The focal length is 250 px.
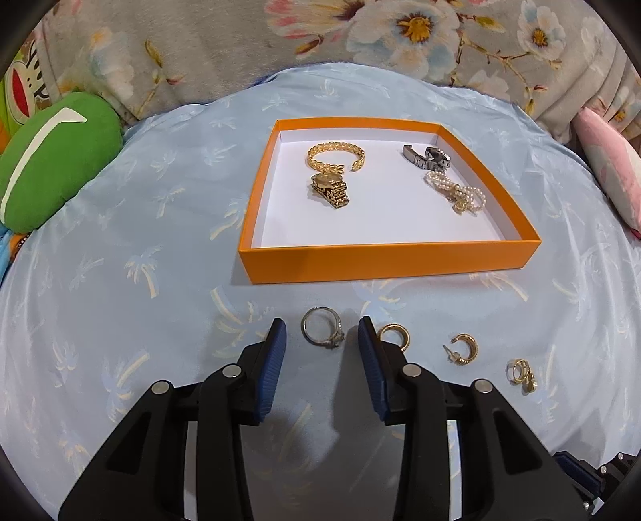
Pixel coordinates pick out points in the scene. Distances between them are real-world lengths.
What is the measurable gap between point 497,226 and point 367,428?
19.2 centimetres

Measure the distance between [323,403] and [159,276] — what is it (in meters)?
0.139

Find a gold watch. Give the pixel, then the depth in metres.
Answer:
[330,190], 0.188 metres

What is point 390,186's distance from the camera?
21.0 cm

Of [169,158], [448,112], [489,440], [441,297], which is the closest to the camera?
[489,440]

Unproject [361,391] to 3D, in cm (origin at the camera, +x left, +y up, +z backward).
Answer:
(-1.9, -6.3, -10.6)

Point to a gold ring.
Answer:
(394, 334)

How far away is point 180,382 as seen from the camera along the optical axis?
0.105 metres

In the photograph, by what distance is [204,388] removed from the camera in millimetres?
66

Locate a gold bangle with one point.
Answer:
[335, 156]

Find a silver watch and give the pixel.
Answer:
(427, 156)

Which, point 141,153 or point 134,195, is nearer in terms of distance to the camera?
point 134,195

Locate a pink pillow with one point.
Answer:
[608,168]

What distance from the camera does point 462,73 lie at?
335mm

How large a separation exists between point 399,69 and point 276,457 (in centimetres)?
54.9

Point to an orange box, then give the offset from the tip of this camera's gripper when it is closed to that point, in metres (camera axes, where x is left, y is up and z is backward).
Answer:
[384,256], offset (-0.034, 0.037, 0.001)

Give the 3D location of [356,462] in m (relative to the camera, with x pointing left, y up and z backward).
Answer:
(-0.016, -0.091, -0.083)

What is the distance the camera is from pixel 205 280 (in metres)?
0.149

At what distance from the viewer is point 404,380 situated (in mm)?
72

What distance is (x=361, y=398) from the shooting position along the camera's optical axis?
4.08 inches

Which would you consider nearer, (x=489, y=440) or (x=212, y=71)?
(x=489, y=440)

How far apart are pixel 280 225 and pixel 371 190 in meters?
0.085

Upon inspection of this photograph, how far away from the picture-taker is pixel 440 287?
0.141 m
